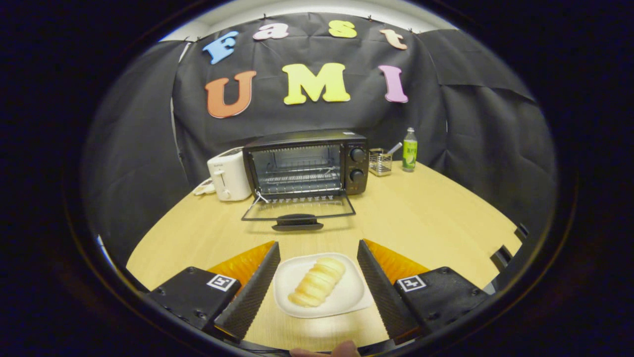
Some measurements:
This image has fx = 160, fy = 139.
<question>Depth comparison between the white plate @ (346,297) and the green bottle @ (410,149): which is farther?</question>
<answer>green bottle</answer>
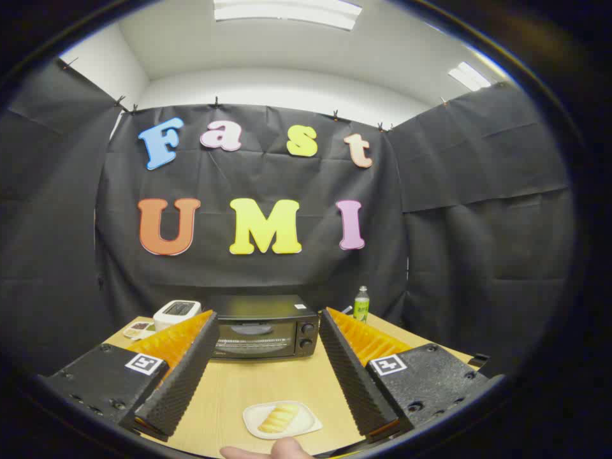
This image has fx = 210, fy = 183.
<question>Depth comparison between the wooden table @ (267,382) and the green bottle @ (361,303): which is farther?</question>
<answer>green bottle</answer>
